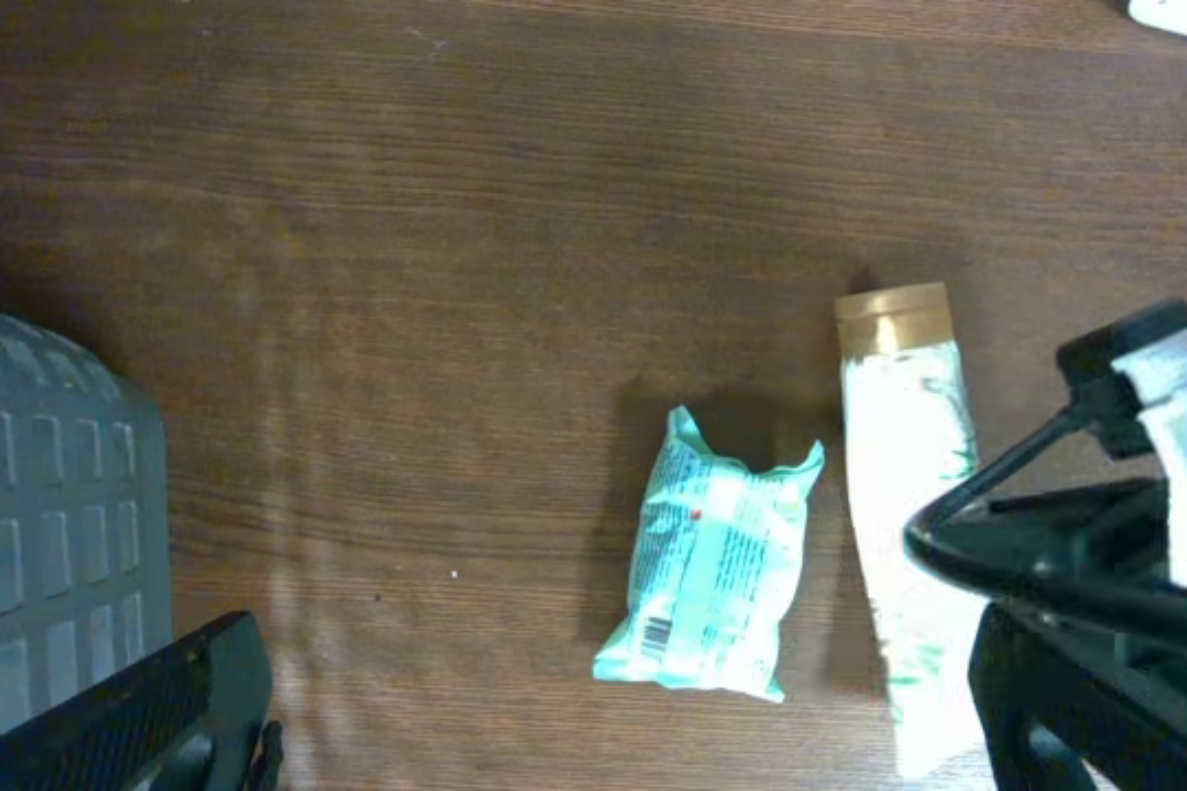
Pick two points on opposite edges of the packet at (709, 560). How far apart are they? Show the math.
Real span ≈ 10.2 cm
Endpoints: (687, 688), (727, 458)
Span in pixels = √((727 − 687)² + (688 − 458)²) = 233 px
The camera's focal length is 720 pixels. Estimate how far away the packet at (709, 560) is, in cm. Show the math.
Depth = focal length × real span ÷ span in pixels = 720 × 10.2 ÷ 233 = 31.5 cm
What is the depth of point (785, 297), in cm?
35.0
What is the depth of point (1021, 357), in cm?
35.3
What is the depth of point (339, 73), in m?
0.348
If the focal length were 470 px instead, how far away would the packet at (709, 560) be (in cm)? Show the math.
Depth = focal length × real span ÷ span in pixels = 470 × 10.2 ÷ 233 = 20.6 cm
